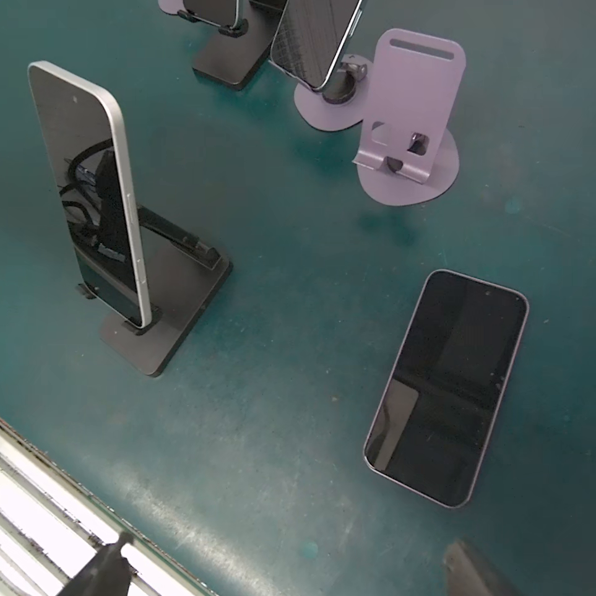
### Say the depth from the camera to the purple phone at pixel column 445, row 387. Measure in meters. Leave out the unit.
0.287

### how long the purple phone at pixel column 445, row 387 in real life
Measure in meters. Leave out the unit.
0.147

